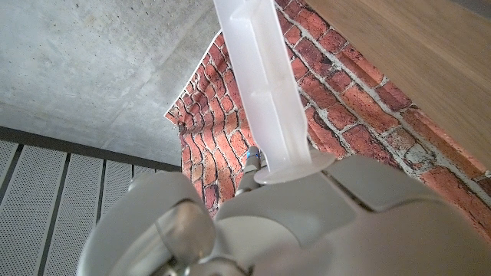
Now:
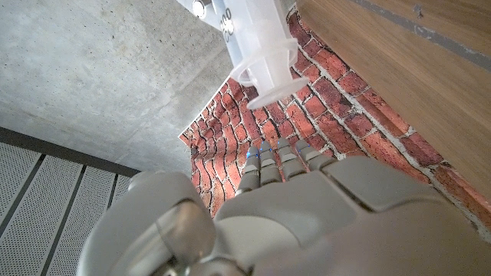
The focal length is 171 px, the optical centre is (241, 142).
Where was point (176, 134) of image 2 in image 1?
[161, 113]
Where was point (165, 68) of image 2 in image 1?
[141, 40]
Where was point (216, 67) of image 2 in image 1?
[196, 37]
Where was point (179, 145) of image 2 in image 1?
[166, 125]
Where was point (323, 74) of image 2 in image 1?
[304, 35]
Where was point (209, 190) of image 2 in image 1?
[200, 162]
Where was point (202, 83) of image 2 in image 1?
[183, 56]
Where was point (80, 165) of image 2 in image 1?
[64, 153]
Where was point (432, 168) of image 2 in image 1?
[402, 111]
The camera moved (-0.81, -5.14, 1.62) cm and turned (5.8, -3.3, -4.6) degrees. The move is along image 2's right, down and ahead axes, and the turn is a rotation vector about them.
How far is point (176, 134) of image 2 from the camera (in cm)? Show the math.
Match in image 1: (161, 113)
Lens distortion: small
With the camera's turn undone = (161, 113) rotated by (-5.8, 3.3, 4.6) degrees = (175, 125)
Parallax in y = 125 − 134 = -9 px, too small to triangulate
Depth ≈ 124.3 cm
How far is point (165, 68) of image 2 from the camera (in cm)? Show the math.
Match in image 1: (141, 40)
Lens distortion: small, but non-square pixels can throw off triangulation
Depth ≈ 88.8 cm
